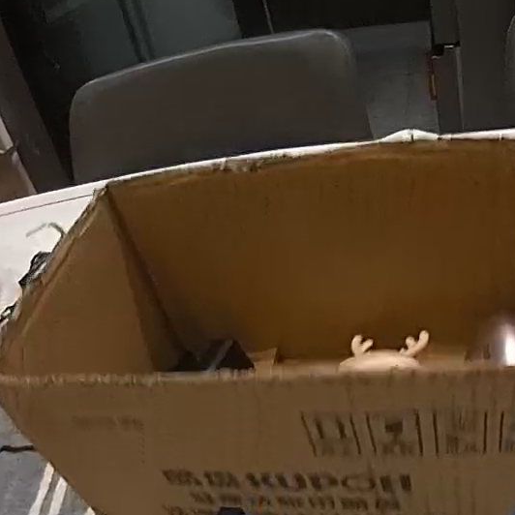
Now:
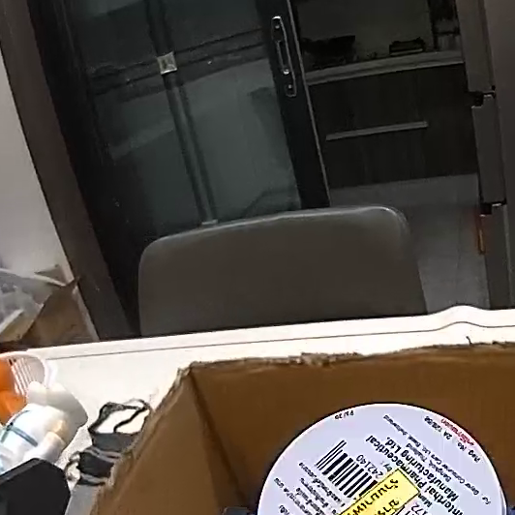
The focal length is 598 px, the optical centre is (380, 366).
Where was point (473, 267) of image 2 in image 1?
[424, 110]
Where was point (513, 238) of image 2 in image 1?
[466, 82]
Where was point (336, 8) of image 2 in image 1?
out of view
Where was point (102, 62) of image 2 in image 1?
out of view
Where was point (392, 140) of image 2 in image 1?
out of view
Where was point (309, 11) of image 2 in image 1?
out of view
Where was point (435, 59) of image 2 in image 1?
out of view
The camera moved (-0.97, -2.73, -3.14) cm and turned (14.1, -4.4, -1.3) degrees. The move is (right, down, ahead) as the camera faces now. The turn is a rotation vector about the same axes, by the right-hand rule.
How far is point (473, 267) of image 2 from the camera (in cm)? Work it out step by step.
Match in image 1: (424, 110)
Lens distortion: too large to triangulate
Depth by eye ≈ 237.8 cm
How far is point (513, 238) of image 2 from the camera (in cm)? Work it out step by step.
Match in image 1: (466, 82)
Lens distortion: too large to triangulate
Depth by eye ≈ 172.2 cm
